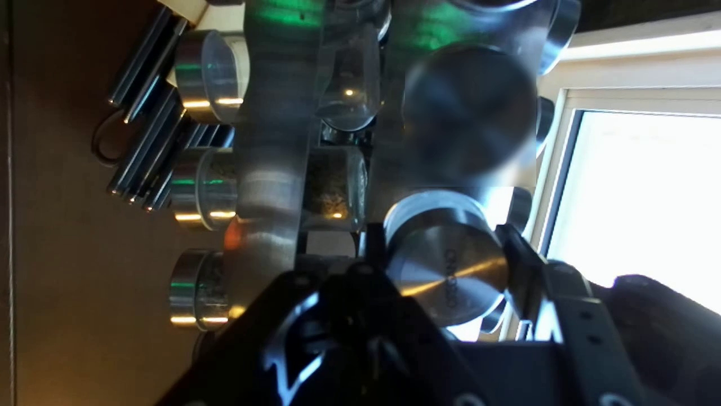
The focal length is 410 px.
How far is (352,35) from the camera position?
17.4 centimetres

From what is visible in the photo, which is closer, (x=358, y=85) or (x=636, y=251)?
(x=358, y=85)

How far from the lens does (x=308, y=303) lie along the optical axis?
0.110 m

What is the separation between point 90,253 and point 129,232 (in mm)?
51

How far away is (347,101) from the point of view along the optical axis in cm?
18.0

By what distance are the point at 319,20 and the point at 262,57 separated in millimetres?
28

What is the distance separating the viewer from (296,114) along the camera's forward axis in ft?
0.565

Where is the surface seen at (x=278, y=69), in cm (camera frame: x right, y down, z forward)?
(-3.5, -5.6, 17.0)

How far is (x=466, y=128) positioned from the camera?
0.506ft

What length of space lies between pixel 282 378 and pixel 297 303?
1.8cm

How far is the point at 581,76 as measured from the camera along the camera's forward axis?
0.549 metres

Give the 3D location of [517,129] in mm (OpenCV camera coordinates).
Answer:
(57, -28, 152)

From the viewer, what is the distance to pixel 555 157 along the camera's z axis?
597 mm

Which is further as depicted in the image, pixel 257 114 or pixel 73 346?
pixel 73 346

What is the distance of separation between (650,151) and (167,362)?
2.279ft

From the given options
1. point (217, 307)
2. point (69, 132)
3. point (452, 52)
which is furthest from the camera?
point (69, 132)

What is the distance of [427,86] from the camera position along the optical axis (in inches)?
6.13

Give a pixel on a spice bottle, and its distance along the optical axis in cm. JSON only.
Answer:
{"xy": [447, 271], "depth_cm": 14.3}
